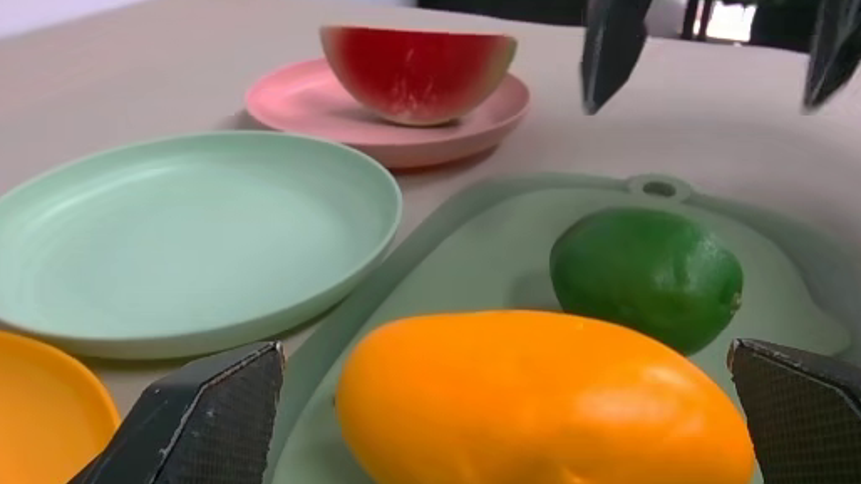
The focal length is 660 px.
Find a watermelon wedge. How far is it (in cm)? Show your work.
Position in the image: (417, 77)
Edges: (333, 73), (500, 82)
Apparent span = sqrt((500 - 333)**2 + (82 - 73)**2) = 167 px
Real span ~ 10.3 cm
Distance from the camera = focal length * real span / apparent span = 660 * 10.3 / 167 = 40.7 cm
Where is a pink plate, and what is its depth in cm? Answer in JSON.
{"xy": [302, 97], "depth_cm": 48.0}
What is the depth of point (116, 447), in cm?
6.7
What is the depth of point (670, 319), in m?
0.220
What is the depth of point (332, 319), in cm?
26.5
